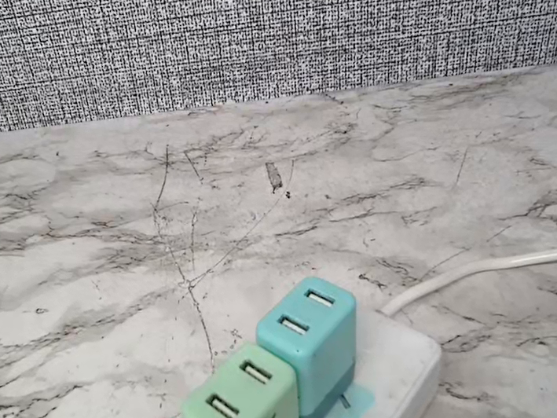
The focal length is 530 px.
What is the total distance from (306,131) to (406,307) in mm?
231

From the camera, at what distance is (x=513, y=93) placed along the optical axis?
529 millimetres

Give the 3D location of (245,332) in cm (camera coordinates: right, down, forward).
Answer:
(-2.1, 7.0, 31.3)

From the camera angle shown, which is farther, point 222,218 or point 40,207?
point 40,207

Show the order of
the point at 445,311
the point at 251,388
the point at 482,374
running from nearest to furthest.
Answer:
the point at 251,388 < the point at 482,374 < the point at 445,311

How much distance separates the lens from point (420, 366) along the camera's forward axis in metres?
0.245

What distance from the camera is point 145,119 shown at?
563 mm

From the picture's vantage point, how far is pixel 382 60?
0.601 metres

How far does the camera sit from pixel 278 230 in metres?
0.392

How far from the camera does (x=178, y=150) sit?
19.76 inches

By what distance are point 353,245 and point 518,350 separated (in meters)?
0.122

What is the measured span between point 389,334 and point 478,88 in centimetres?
35.4

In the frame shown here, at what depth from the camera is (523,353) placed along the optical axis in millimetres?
286

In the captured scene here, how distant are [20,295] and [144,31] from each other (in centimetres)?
32.4

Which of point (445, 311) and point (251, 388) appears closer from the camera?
point (251, 388)

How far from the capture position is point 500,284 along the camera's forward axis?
1.077ft

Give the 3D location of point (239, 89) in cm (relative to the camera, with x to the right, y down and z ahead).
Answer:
(-4.8, -12.5, 60.8)
